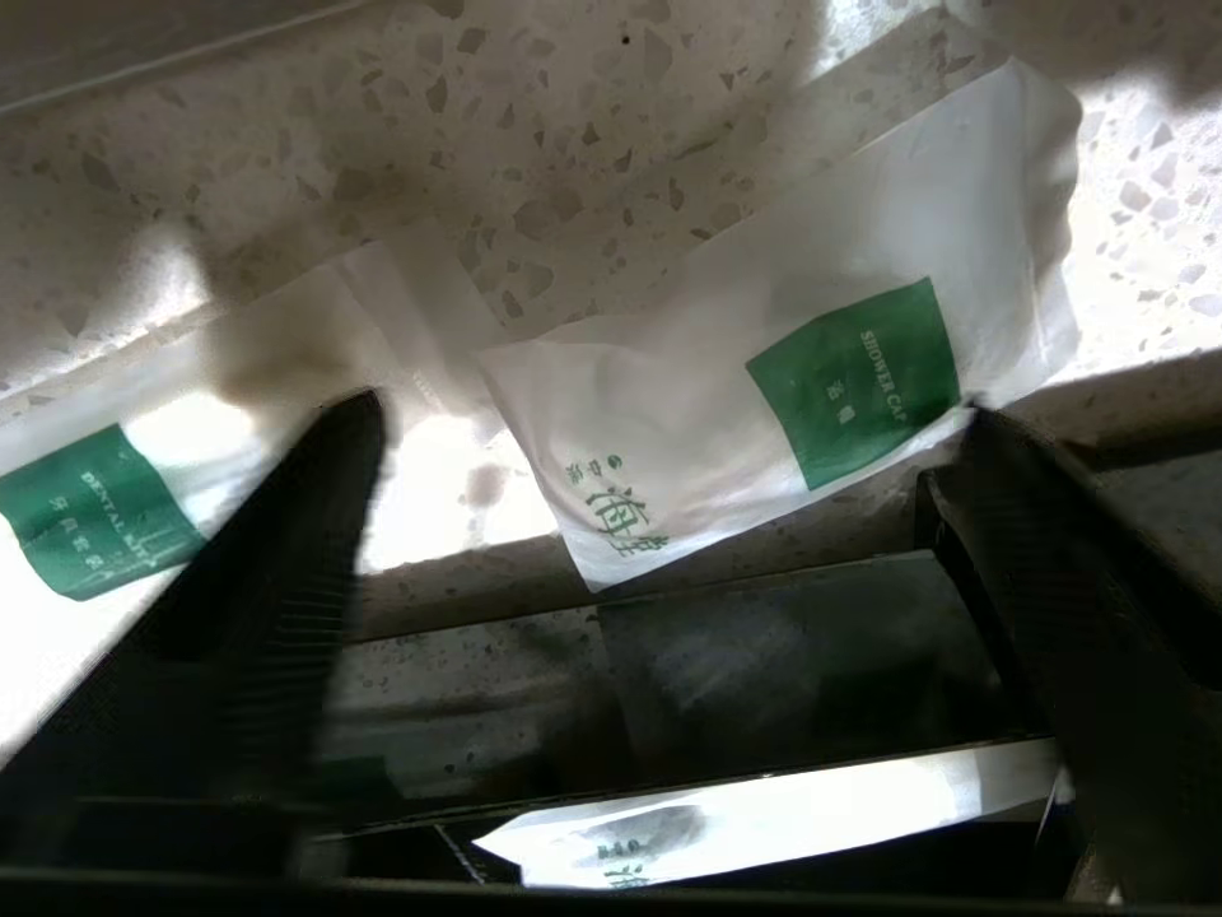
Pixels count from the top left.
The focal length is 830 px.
Locate the shower-cap packet with one point. (Use "n/a" if it's out of view.)
811,371
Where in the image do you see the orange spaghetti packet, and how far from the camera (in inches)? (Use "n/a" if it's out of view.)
n/a
